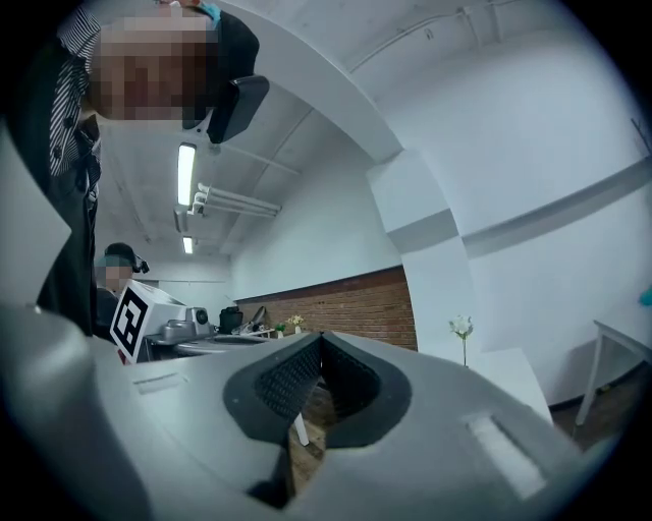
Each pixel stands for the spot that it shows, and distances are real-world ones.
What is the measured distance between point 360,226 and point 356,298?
0.71 meters

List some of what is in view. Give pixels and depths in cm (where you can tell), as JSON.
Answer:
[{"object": "brick wall", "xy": [357, 304], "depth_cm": 148.5}, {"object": "white flower", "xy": [462, 327]}]

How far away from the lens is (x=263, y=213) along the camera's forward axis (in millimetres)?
2517

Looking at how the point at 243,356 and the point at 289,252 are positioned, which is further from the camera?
the point at 289,252

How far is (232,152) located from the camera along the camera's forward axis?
1705 mm

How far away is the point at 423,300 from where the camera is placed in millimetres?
885

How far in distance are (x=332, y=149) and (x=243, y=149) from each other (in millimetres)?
1156

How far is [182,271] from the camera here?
12.920 feet

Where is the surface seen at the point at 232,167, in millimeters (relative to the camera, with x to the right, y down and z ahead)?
(-1384, -1389, 1947)

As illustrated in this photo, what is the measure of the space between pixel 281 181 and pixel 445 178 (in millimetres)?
2263

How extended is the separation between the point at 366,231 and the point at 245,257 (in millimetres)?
3539

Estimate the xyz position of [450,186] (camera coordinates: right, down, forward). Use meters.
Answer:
(0.856, -0.480, 0.800)

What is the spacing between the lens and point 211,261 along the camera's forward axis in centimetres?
468.5

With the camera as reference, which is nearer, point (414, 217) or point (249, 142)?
point (414, 217)

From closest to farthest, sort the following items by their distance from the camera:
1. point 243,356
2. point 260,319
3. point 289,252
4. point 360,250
point 243,356 → point 360,250 → point 289,252 → point 260,319

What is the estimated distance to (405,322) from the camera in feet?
3.67

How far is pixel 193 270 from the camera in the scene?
13.746 ft

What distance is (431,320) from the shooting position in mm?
830
